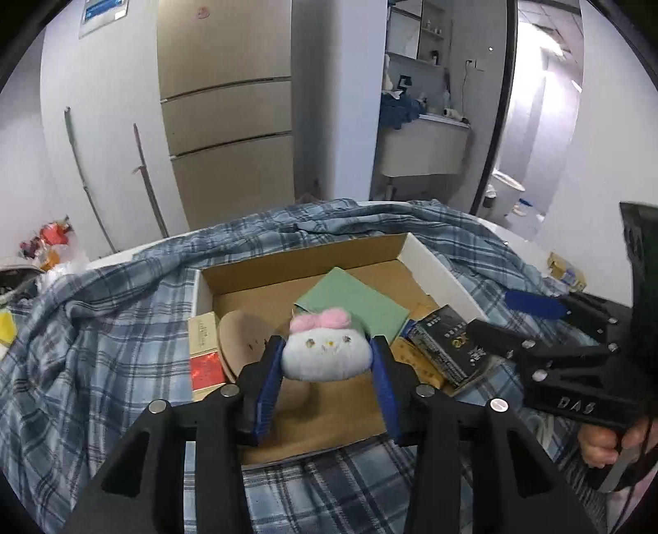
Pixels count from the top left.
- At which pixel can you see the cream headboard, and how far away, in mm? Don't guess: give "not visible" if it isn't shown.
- not visible
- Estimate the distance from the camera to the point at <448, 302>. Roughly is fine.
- 240 mm
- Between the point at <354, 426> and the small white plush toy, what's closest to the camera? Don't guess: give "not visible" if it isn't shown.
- The small white plush toy
